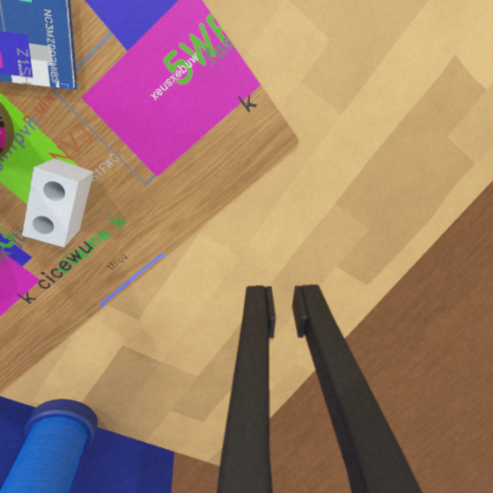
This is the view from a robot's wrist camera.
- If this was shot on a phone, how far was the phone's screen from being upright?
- 65°
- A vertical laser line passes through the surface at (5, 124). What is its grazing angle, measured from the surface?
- 1°
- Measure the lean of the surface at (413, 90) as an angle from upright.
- 90°
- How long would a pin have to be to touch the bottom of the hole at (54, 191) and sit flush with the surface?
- 3.0 cm
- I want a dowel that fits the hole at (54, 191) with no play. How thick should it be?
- 1.9 cm
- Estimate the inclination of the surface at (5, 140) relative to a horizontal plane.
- 89°
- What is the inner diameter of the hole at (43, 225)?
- 1.9 cm
